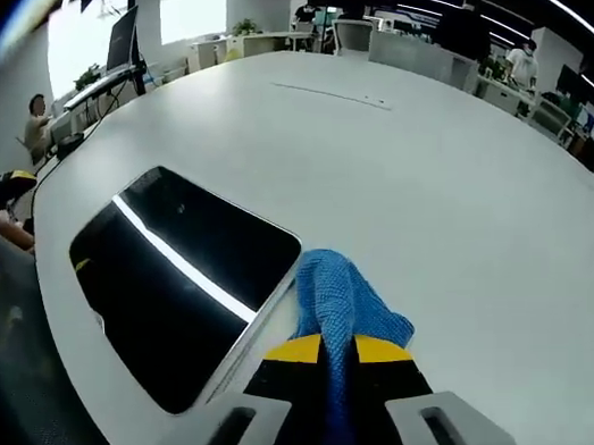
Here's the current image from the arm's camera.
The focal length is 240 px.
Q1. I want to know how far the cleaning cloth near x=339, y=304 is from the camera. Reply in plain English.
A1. 108 mm or so.

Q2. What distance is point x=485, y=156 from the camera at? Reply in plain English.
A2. About 299 mm.

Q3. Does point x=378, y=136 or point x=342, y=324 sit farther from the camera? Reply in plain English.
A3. That would be point x=378, y=136.

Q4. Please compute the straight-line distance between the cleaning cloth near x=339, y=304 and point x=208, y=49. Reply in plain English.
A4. Around 5060 mm.

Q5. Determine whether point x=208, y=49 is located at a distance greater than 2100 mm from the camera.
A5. Yes

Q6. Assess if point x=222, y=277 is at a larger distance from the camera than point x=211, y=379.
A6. Yes

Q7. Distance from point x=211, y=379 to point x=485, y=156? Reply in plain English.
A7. Best guess: 459 mm.

